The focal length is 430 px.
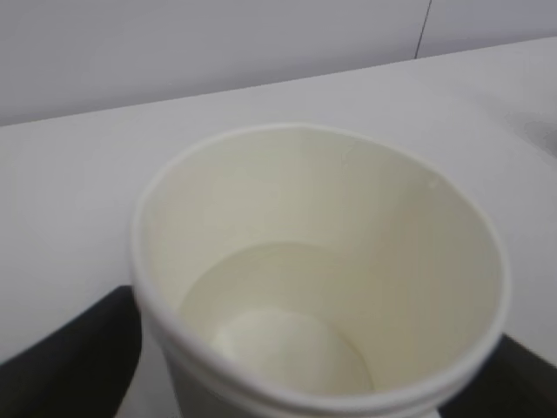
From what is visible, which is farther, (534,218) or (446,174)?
(446,174)

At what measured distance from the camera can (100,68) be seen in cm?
28.4

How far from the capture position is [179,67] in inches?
12.34

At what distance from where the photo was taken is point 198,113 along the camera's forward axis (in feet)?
0.968

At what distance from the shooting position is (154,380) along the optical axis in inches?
5.57

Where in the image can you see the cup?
(313, 261)

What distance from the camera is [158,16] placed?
0.935ft

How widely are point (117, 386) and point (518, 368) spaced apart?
0.289 feet

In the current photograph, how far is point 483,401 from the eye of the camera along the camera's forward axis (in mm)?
89

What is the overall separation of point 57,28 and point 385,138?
0.711ft

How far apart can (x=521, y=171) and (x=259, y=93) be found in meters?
0.188

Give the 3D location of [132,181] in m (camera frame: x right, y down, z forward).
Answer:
(-0.077, -0.007, 0.227)

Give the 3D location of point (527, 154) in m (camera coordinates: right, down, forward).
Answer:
(0.169, -0.027, 0.293)

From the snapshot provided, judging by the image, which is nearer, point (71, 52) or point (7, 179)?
point (7, 179)

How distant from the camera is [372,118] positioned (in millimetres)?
315

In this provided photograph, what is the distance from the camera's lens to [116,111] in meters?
0.285

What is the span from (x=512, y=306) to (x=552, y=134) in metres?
0.196

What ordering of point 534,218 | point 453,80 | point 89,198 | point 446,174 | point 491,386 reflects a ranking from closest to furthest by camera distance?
1. point 491,386
2. point 89,198
3. point 534,218
4. point 446,174
5. point 453,80
